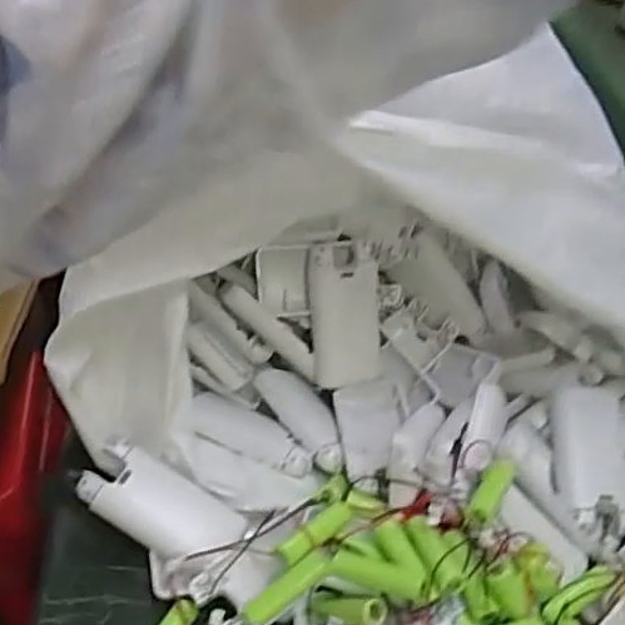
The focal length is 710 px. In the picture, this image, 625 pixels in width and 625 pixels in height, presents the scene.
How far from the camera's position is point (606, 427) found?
458mm

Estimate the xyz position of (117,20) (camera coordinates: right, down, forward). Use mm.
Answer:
(-51, -73, 203)

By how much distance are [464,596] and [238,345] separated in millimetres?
224

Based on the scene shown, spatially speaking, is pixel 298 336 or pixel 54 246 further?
pixel 298 336

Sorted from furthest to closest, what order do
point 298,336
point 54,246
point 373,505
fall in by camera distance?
1. point 298,336
2. point 373,505
3. point 54,246

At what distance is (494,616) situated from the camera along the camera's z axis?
0.334m

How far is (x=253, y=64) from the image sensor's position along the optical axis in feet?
0.823

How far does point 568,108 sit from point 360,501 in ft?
0.934

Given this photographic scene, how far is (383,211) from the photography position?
510 millimetres

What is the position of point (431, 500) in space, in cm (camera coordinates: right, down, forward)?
(6.5, 10.4, 37.4)

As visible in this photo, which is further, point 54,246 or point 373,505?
point 373,505

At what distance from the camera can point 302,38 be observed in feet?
0.830

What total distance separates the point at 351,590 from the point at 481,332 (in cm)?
23.6

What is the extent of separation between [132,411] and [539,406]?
26.5cm

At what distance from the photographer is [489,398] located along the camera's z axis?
0.441 m

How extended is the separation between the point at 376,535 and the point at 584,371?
0.204m

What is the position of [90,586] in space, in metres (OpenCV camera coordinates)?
(-0.124, 0.156, 0.376)

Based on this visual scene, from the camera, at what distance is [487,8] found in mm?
261

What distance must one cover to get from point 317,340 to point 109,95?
0.953ft

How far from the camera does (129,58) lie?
0.213 metres

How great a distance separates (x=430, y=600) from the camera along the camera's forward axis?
1.099 ft

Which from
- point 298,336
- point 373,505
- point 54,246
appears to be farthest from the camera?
point 298,336
